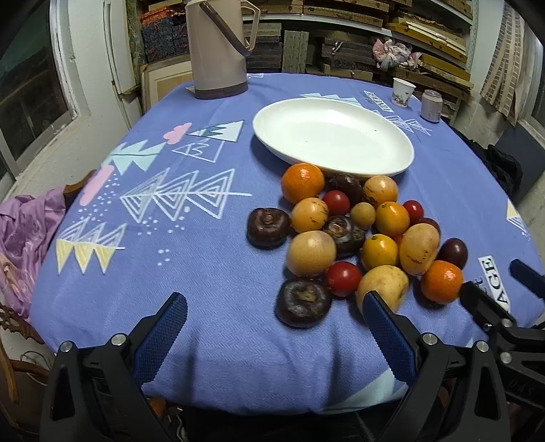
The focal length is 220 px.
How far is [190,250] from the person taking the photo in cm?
20.7

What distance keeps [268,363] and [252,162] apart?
0.251 meters

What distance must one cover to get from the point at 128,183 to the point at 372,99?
2.136ft

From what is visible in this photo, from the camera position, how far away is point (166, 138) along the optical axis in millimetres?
370

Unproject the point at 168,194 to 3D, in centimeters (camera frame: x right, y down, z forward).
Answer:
(-13.6, -3.5, 26.2)

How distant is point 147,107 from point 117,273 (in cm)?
165.5

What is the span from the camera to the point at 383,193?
0.684 feet

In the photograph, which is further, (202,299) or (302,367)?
(202,299)

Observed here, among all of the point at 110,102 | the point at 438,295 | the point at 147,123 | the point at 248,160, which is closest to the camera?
the point at 438,295

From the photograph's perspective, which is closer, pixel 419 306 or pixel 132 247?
pixel 419 306

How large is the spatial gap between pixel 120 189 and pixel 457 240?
44.7cm

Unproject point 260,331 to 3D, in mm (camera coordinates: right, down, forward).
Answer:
(-9, 86, 155)

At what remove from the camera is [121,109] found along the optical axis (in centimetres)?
112.0

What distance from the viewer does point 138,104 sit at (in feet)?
4.204

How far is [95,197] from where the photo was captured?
0.259 metres

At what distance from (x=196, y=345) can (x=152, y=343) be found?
92 millimetres

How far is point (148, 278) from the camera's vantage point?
7.30 inches

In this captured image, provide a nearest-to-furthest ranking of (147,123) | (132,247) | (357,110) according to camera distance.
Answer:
(132,247) < (357,110) < (147,123)

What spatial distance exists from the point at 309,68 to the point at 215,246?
1.688 meters

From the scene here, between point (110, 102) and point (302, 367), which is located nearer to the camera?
point (302, 367)

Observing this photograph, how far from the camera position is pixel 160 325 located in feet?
0.260

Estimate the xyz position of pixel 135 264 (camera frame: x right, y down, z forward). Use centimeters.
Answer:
(-14.6, 4.5, 19.5)

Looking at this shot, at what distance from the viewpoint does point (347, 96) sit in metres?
0.523
